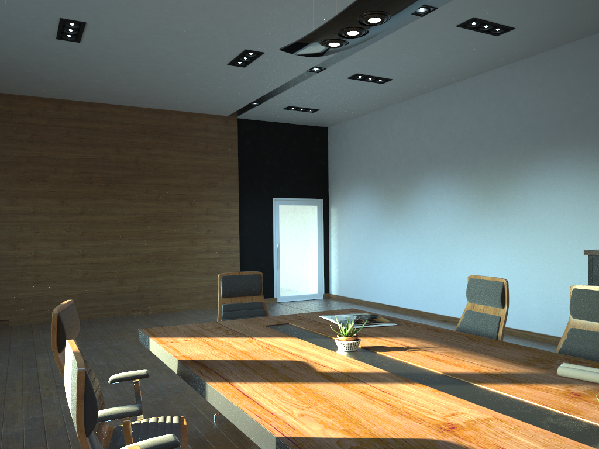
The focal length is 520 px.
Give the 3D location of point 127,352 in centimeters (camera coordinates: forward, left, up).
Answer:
(634, 210, -128)

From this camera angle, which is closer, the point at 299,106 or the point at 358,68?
the point at 358,68

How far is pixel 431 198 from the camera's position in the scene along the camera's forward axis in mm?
8456

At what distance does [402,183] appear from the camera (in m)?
9.09

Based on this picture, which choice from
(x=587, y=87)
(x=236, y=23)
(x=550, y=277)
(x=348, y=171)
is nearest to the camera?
(x=236, y=23)

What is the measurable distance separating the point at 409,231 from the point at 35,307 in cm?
639

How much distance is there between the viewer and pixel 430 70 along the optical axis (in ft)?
24.0

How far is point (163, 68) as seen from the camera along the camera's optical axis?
7.07m

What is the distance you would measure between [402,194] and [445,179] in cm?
105

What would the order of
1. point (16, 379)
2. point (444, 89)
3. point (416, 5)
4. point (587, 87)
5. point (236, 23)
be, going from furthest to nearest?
point (444, 89)
point (587, 87)
point (236, 23)
point (16, 379)
point (416, 5)

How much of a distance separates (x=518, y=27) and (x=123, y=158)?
6530mm

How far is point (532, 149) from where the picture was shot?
22.3 ft

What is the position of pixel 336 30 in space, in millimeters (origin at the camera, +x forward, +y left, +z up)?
(2767, -198, 1163)

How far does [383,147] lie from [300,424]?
8.30m

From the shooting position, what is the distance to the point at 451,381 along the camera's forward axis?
227 centimetres

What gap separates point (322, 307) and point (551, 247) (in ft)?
14.9

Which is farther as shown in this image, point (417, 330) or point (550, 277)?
point (550, 277)

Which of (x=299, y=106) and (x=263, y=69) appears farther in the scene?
(x=299, y=106)

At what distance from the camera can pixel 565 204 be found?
21.0 feet

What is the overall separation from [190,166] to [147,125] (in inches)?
41.1

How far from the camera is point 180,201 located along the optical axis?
962 centimetres

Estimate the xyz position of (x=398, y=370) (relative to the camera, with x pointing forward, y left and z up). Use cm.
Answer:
(245, -47, -58)

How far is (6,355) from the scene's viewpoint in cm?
630
